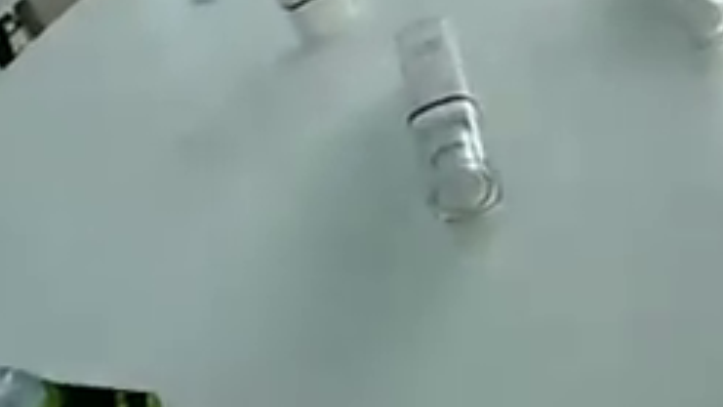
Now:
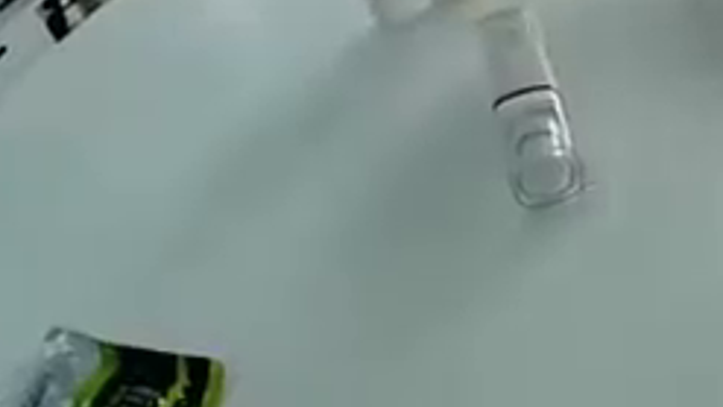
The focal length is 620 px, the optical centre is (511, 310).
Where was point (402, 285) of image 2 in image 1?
[327, 306]
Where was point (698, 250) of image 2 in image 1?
[620, 252]
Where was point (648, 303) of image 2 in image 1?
[571, 310]
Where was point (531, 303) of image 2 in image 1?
[454, 317]
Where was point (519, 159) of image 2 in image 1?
[435, 173]
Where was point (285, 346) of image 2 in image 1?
[218, 375]
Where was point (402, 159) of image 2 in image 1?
[325, 178]
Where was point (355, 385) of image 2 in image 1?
out of view
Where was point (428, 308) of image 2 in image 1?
[354, 329]
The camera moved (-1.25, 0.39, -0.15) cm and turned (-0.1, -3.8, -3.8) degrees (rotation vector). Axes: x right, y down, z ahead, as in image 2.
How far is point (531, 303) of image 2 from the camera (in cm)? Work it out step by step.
In image 1: (454, 317)
Lens distortion: small
Without the rotation = (454, 317) rotated by (0.1, 3.8, 3.8) degrees = (495, 313)
Shift in x = 495 - 531 = -36 px
Pixels from centre = 495 - 511 = -16 px
Depth = (focal length * move right - pixels from centre * move ahead) / shift = (620 * (-1.25) - (-16) * (-0.15)) / (-36) = (-775 - 2.4) / (-36) = -777.4 / (-36) = 21.6 cm
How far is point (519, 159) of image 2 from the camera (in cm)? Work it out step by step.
In image 1: (435, 173)
Lens distortion: small
Without the rotation = (435, 173) rotated by (0.1, 3.8, 3.8) degrees = (486, 169)
Shift in x = 486 - 519 = -33 px
Pixels from centre = 486 - 511 = -25 px
Depth = (focal length * move right - pixels from centre * move ahead) / shift = (620 * (-1.25) - (-25) * (-0.15)) / (-33) = (-775 - 3.75) / (-33) = -778.75 / (-33) = 23.6 cm
